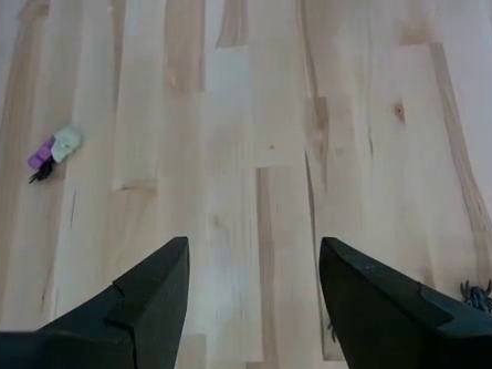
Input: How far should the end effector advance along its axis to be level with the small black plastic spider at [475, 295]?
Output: Around 12.1 centimeters forward.
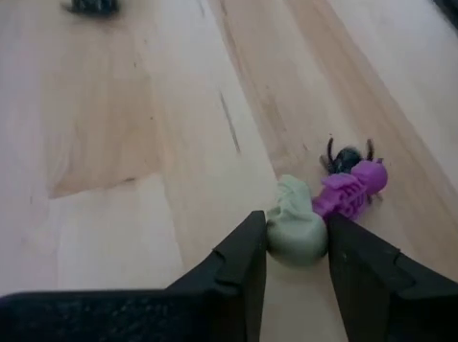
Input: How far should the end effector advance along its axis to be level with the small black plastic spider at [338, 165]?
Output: Around 3.0 centimeters forward.
